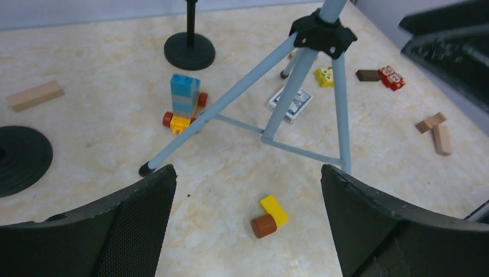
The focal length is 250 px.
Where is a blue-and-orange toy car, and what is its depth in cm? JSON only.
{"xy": [189, 99], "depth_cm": 39.5}
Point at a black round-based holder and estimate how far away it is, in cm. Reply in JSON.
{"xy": [26, 149], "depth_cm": 36.4}
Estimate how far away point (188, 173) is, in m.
0.417
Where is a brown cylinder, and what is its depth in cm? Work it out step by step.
Pixel: (263, 225)
Endpoints: (253, 230), (274, 221)
Span in pixels = √((274 − 253)² + (230 − 221)²) = 23 px
Physical span ≈ 3.5 cm
Depth = focal length × physical span / span in pixels = 250 × 3.5 / 23 = 38.0 cm
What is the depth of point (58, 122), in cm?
41.5
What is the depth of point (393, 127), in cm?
57.8
